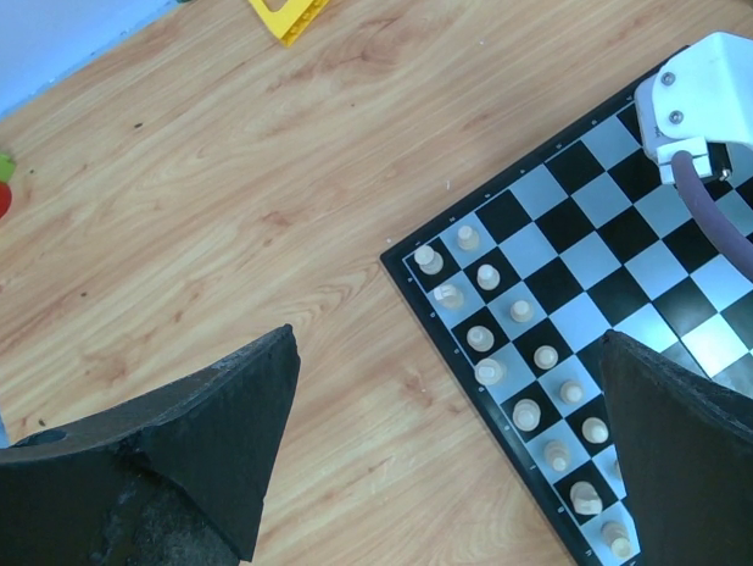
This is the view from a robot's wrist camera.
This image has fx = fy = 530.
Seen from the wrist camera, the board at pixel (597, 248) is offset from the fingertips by 10.3 cm right.
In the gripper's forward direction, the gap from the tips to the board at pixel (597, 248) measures 17.4 cm.
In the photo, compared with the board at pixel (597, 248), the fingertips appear lower.
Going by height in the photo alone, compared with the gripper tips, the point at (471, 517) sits lower.
